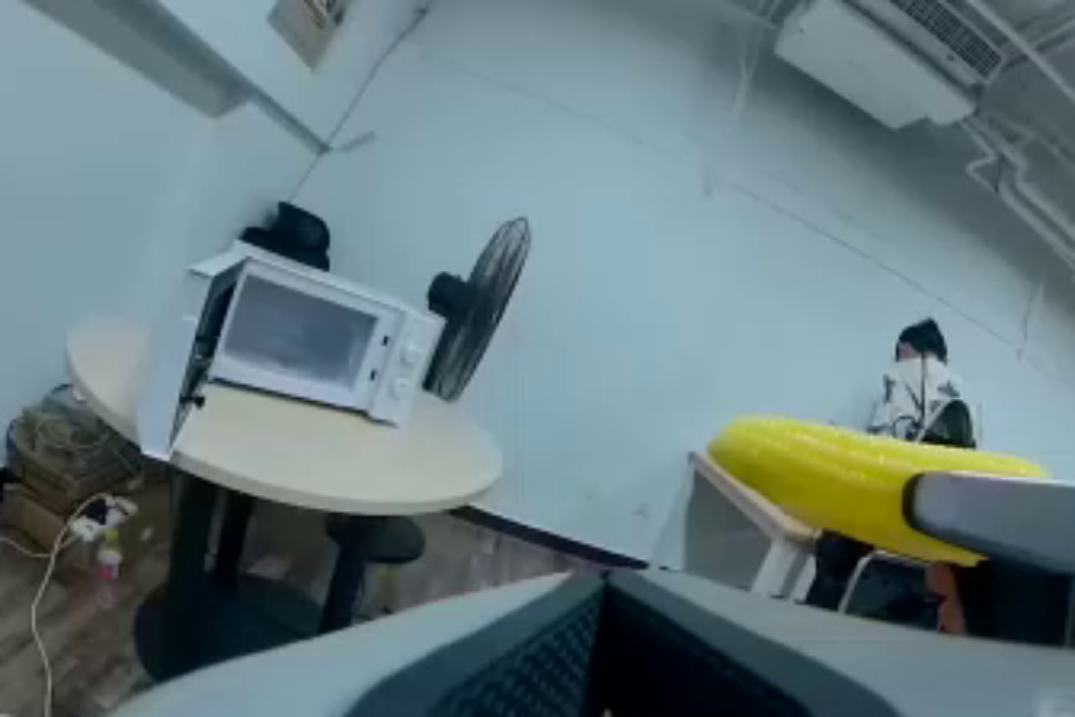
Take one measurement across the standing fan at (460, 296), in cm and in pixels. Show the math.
Actual size ≈ 29.0 cm
Edge pixels: (432, 282), (500, 316)
Apparent size = sqrt((500 - 432)^2 + (316 - 282)^2) = 76 px
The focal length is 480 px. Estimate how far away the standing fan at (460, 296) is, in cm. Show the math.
Depth = focal length * actual size / apparent size = 480 * 29.0 / 76 = 183.2 cm
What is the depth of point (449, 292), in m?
1.767
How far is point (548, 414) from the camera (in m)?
2.367
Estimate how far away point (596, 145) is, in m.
2.316
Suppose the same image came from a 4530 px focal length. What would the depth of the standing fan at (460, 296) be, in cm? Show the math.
Depth = focal length * actual size / apparent size = 4530 * 29.0 / 76 = 1728.6 cm
